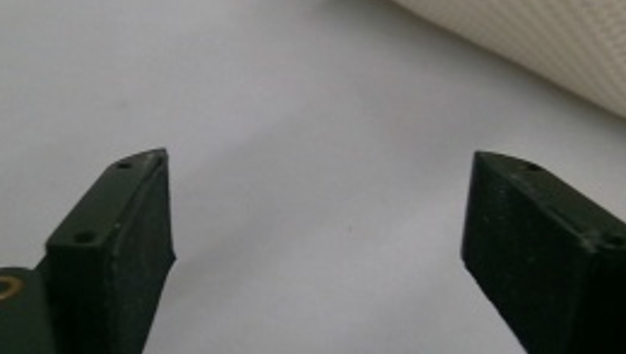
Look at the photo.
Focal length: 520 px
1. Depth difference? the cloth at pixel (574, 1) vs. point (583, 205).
Approximately 101 mm.
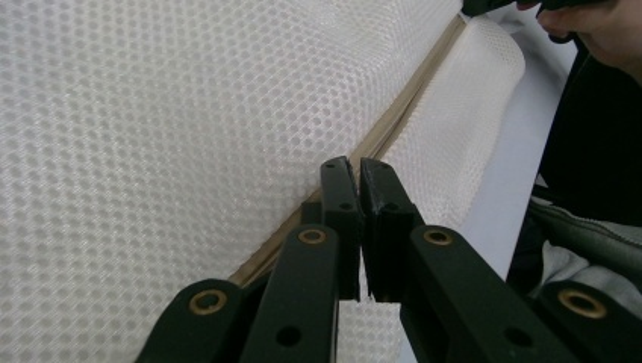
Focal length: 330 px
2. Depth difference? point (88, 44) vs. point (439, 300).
Approximately 66 mm.
